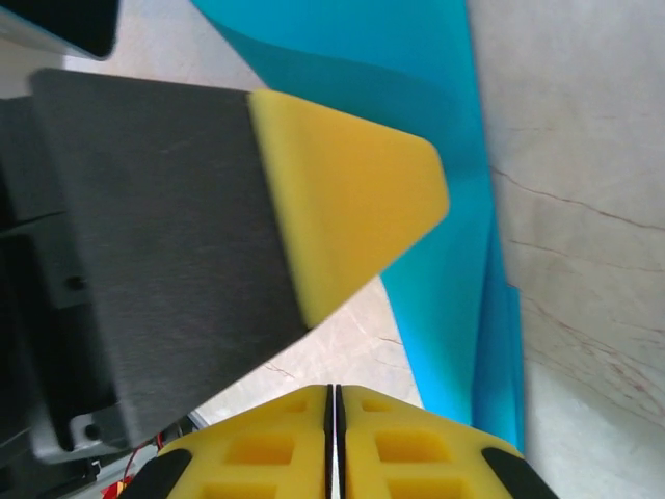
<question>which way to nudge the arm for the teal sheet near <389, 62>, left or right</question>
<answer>Confirmed: right.</answer>
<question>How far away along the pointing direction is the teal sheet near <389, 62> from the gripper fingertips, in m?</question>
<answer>Roughly 0.048 m.</answer>
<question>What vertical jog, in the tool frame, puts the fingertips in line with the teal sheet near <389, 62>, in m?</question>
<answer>Move 0.070 m up.</answer>
